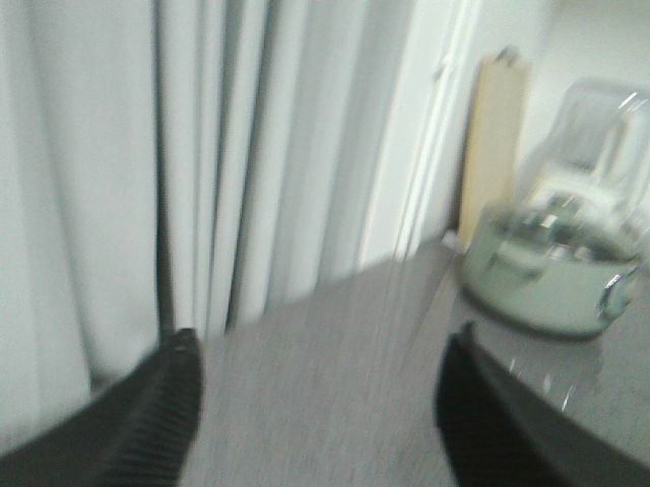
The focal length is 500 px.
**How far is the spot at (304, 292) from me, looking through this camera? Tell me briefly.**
Depth: 76.9 centimetres.

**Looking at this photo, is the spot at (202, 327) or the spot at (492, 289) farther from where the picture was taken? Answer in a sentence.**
I'd go with the spot at (492, 289).

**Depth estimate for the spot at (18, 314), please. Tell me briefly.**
42.9 centimetres or so.

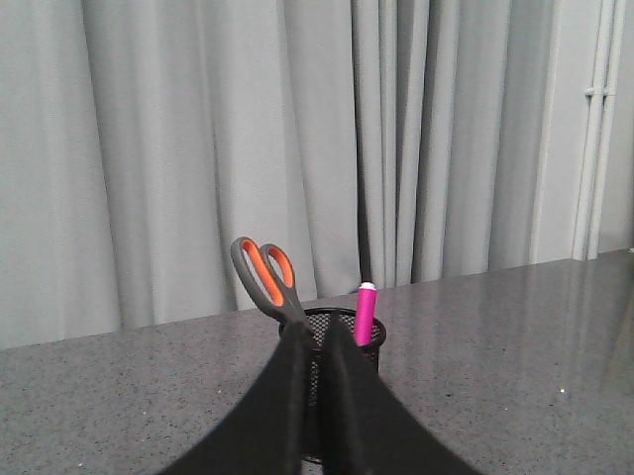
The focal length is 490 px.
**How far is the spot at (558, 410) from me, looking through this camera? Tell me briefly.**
Depth: 46.3 centimetres.

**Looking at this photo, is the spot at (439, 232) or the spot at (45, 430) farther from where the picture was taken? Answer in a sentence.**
I'd go with the spot at (439, 232).

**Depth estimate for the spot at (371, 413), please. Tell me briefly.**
7.6 centimetres or so.

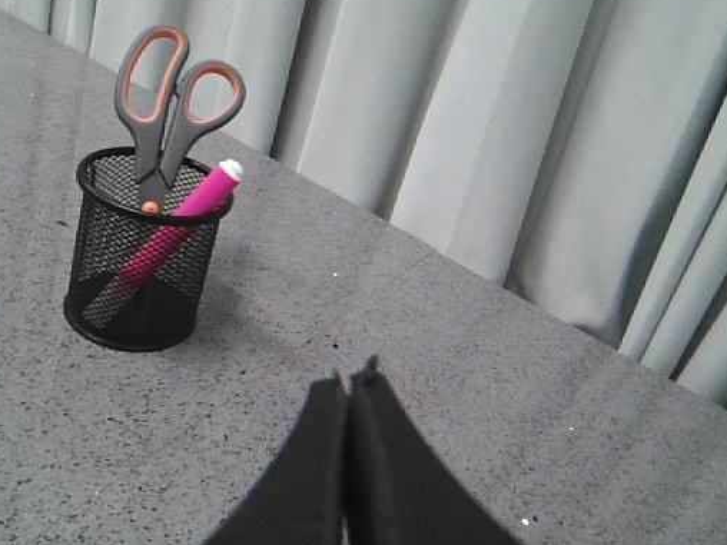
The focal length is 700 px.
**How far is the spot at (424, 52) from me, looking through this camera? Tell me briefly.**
Depth: 65.6 centimetres.

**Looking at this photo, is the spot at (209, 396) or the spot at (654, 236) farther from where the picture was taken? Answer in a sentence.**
I'd go with the spot at (654, 236).

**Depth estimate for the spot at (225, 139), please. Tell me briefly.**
74.9 centimetres or so.

